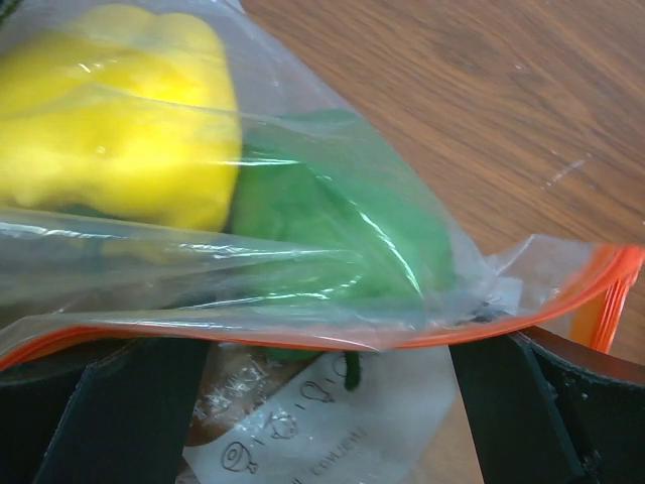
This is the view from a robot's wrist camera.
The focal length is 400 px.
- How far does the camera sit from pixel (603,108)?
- 24.1 cm.
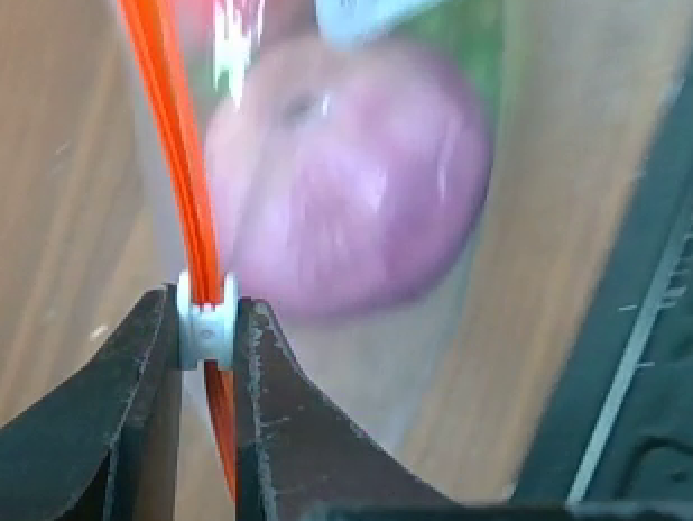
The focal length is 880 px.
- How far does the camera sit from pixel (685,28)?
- 35.0 cm.
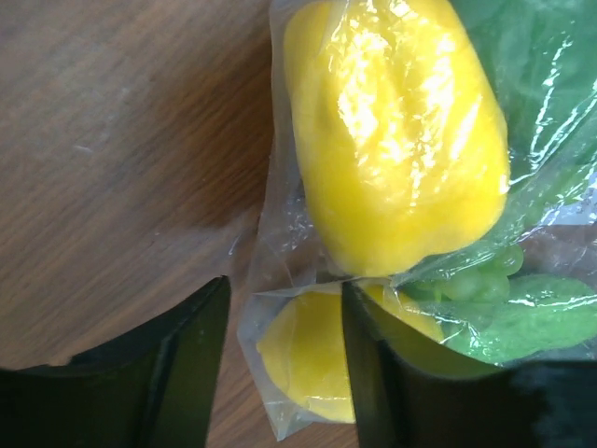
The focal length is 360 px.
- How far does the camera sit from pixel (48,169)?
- 14.4 cm.
